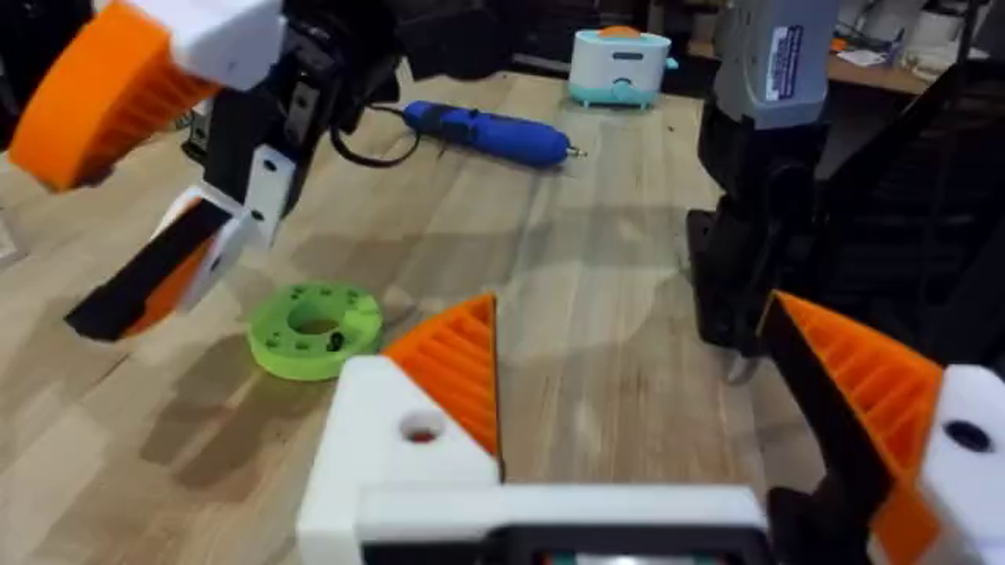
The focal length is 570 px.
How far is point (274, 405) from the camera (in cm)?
35.1
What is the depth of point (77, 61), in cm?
18.0
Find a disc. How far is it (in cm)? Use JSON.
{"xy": [316, 327], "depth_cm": 40.6}
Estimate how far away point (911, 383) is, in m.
0.16
